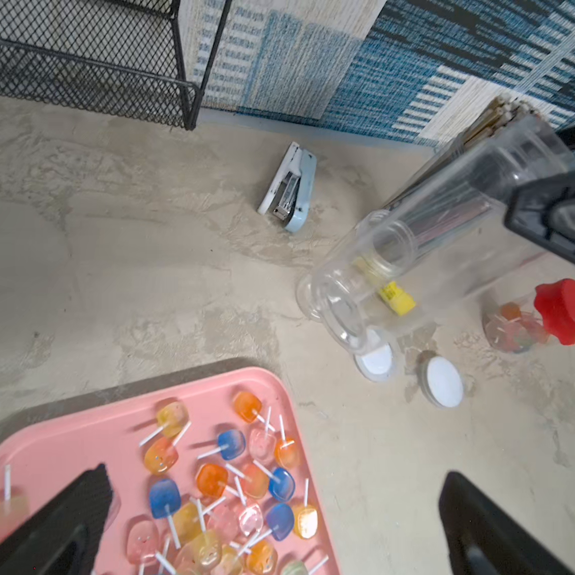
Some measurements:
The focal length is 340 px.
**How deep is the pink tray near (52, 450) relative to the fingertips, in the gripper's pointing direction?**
9.4 centimeters

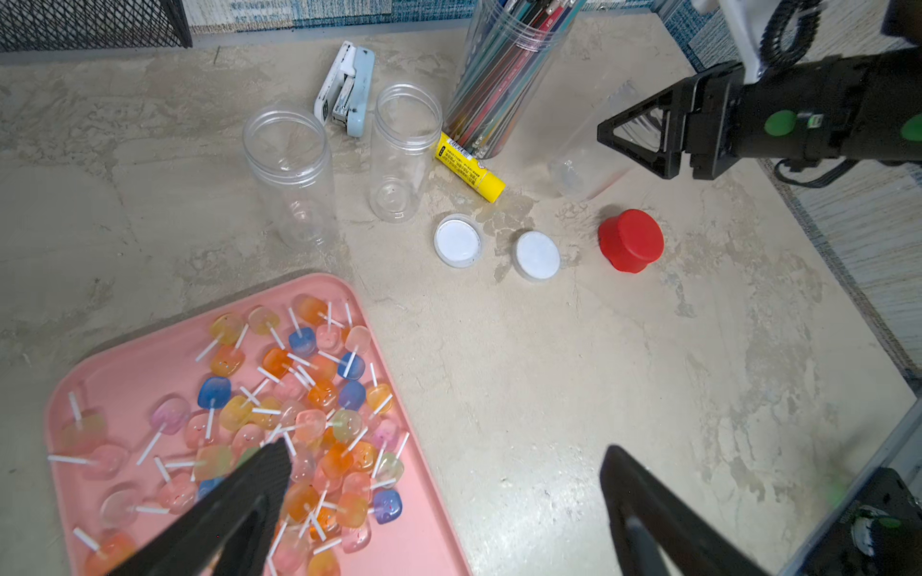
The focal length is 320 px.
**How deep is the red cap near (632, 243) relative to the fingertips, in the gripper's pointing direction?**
29.0 centimeters

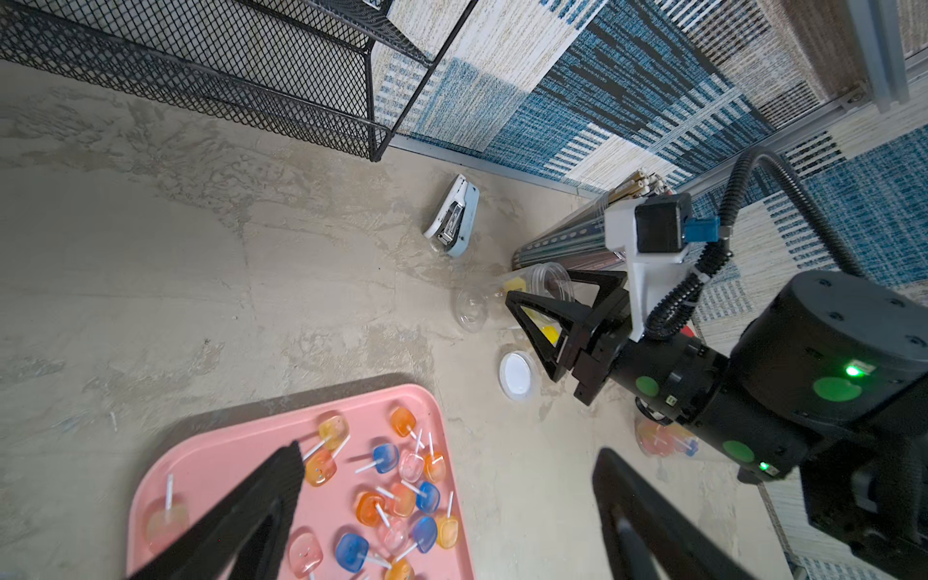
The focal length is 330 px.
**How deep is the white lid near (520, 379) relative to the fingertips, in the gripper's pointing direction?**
23.2 centimeters

